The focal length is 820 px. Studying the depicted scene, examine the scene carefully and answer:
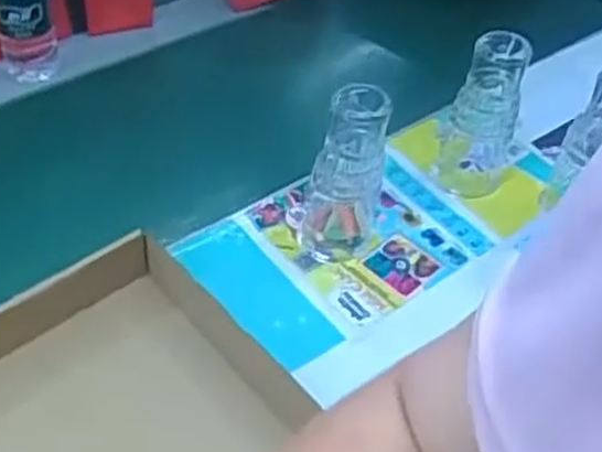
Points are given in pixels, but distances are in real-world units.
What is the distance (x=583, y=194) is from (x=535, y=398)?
73mm

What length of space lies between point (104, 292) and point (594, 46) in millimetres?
773

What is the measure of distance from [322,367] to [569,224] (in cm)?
44.1

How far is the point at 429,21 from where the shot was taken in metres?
1.222

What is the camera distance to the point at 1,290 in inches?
45.59

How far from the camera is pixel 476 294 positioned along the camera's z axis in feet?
2.599

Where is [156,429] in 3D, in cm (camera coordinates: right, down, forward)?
(-13.6, 19.0, 77.7)

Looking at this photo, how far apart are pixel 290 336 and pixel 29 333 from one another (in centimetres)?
23.0

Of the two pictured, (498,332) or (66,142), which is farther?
(66,142)

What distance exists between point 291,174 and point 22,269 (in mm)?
423

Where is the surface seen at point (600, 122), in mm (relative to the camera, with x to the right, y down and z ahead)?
(296, -102, 808)

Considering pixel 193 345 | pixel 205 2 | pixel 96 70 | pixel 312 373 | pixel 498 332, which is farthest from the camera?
pixel 205 2

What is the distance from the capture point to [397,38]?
3.905ft

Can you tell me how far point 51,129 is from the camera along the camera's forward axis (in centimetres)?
102.8

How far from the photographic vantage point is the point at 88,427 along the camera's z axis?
740 millimetres

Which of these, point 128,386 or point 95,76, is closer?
point 128,386

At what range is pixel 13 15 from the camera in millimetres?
915

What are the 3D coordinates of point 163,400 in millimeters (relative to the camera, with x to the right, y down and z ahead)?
(-131, 166, 789)

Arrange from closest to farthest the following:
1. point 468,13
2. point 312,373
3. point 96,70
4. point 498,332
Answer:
point 498,332
point 312,373
point 96,70
point 468,13

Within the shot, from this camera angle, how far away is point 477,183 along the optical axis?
0.903 m

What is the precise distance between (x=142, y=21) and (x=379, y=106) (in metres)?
0.503

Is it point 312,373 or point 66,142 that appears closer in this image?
point 312,373

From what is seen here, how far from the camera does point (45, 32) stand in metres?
0.941
